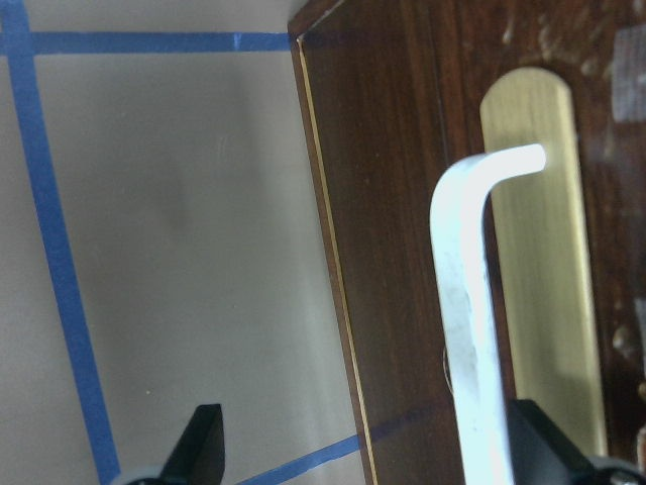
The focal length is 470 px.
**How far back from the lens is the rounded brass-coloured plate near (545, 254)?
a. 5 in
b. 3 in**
a

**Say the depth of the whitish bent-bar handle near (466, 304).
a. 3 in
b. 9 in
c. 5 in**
c

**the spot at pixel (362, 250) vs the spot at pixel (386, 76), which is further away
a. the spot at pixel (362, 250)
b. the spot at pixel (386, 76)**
a

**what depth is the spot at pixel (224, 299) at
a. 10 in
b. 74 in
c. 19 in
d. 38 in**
a

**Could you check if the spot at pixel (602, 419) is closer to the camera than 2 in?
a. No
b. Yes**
a

